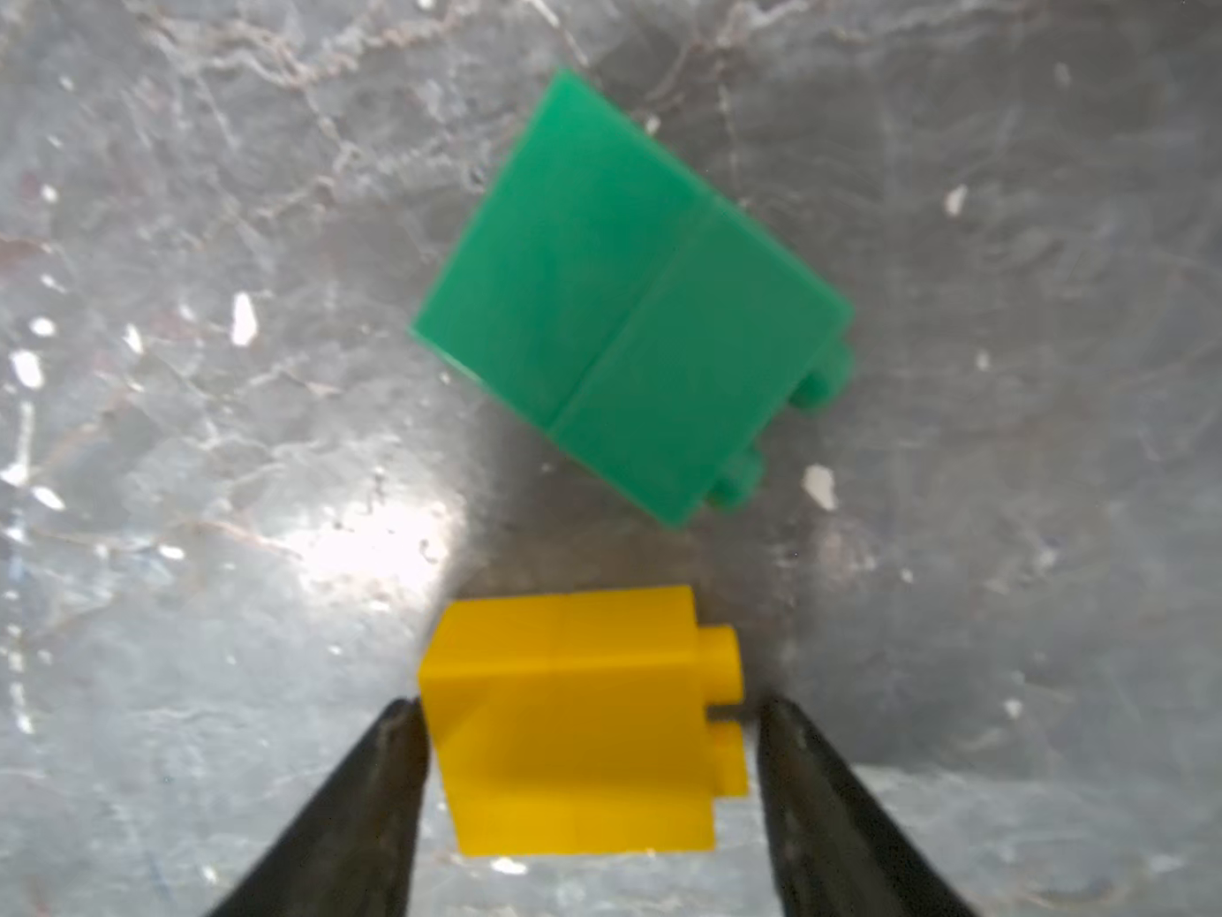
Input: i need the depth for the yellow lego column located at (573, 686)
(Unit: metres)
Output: About 0.081 metres.
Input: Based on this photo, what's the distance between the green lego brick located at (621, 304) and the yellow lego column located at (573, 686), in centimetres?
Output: About 4.9 centimetres.
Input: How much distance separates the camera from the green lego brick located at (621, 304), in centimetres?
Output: About 6.5 centimetres.
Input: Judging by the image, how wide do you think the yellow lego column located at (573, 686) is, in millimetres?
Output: About 39 millimetres.
